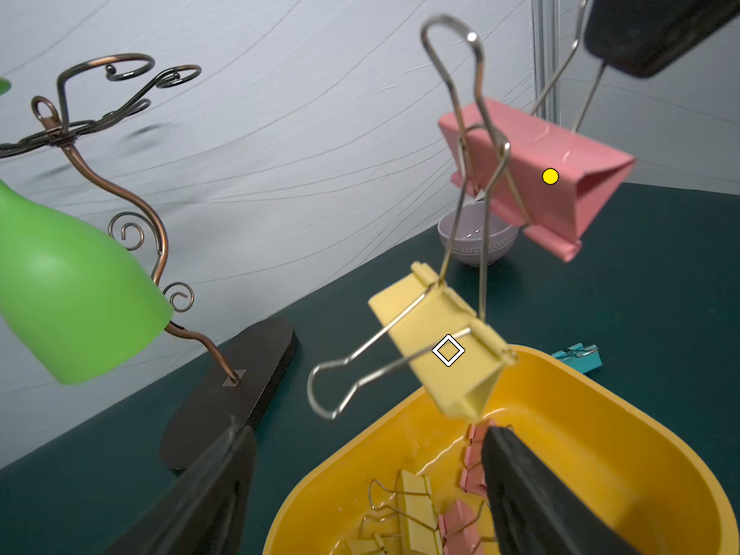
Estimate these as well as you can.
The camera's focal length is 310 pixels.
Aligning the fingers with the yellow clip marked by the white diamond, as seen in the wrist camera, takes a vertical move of 24 mm up.
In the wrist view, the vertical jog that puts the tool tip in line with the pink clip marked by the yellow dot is 74 mm up.
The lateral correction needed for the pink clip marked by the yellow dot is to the right.
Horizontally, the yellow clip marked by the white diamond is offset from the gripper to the right.
